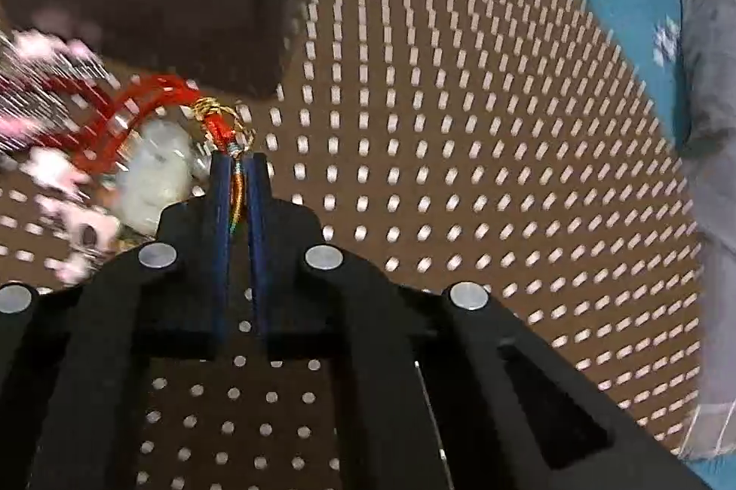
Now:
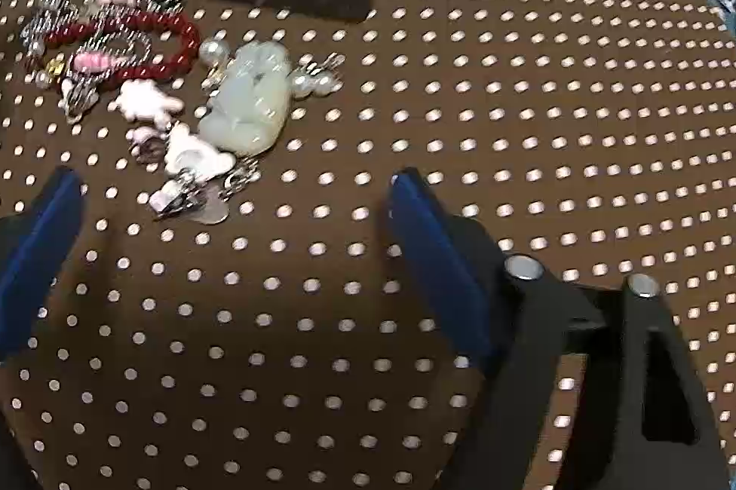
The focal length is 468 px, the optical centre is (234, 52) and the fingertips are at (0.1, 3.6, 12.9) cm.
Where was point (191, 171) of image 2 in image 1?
[96, 246]
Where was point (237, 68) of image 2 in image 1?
[143, 147]
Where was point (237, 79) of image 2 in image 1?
[143, 160]
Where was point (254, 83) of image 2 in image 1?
[158, 165]
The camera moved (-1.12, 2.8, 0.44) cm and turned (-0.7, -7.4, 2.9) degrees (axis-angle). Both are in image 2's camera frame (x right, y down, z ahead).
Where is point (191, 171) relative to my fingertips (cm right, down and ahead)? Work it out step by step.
Same point in image 1: (96, 246)
Lens distortion: too large to triangulate
Estimated depth ≈ 14.8 cm
Right of the camera = (x − centre x) × depth / focal length = (191 − 234) × 14.8 / 468 = -1.4 cm
Down from the camera = (y − centre y) × depth / focal length = (171 − 52) × 14.8 / 468 = 3.8 cm
Offset = (right, down, depth) − fingertips = (-1.4, 3.8, 14.8) − (0.1, 3.6, 12.9) = (-1.5, 0.2, 1.9) cm
Between the fingers? no
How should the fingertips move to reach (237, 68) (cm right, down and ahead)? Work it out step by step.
Same point in image 1: (143, 147)
Lens distortion: small
Corrected for the turn = (143, 147) rotated by (0.7, 7.4, -2.9) degrees = (209, 142)
Shift in y = 142 − 68 = 74 px
Pixels from centre = 142 − 52 = 90 px
Depth = (focal length × move down − pixels from centre × move ahead) / shift = (468 × 2.8 − 90 × 0.44) / 74 = (1310.4 − 39.6) / 74 = 1270.8 / 74 = 17.2 cm
Right of the camera = (x − centre x) × depth / focal length = (237 − 234) × 17.2 / 468 = 0.1 cm
Down from the camera = (y − centre y) × depth / focal length = (68 − 52) × 17.2 / 468 = 0.6 cm
Offset = (right, down, depth) − fingertips = (0.1, 0.6, 17.2) − (0.1, 3.6, 12.9) = (0.0, -3.0, 4.3) cm
Between the fingers? no
